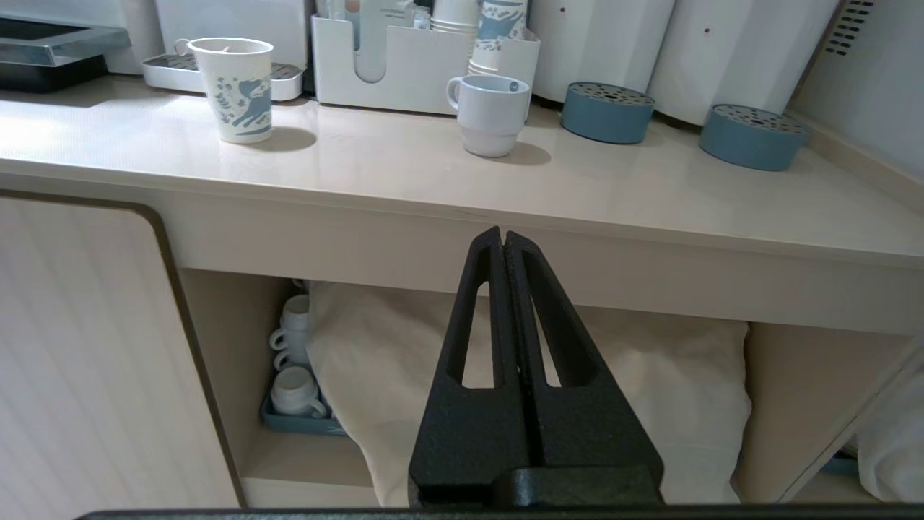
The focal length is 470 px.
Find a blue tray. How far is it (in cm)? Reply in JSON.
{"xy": [280, 423], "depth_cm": 75.3}
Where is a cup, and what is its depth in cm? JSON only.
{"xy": [232, 58], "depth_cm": 43.1}
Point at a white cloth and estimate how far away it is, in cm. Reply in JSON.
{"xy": [672, 354], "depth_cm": 71.3}
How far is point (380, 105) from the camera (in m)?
0.614
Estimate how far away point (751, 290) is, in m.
0.480
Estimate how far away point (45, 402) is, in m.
0.574
